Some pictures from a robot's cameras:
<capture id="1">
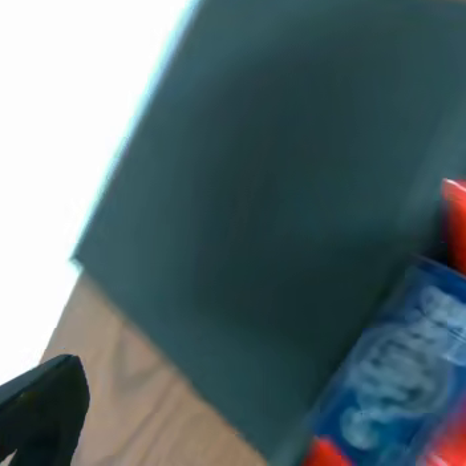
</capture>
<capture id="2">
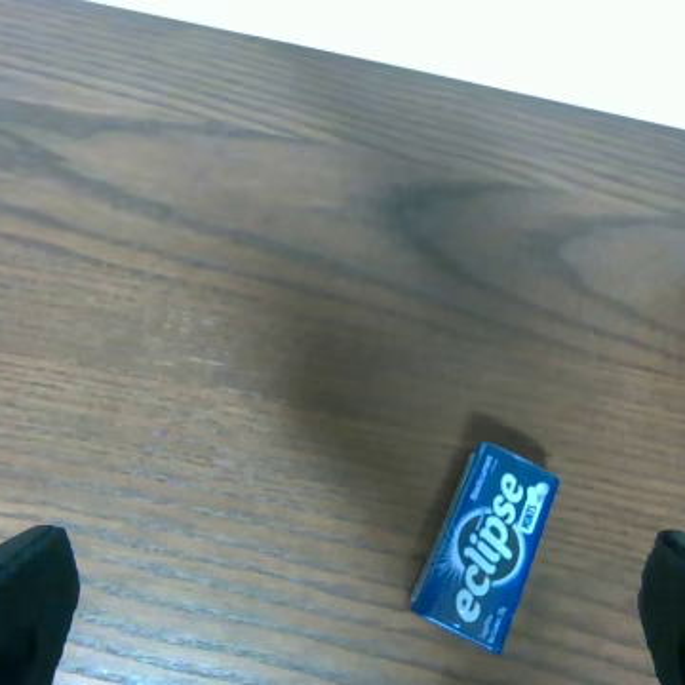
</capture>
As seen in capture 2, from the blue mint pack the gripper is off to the left.
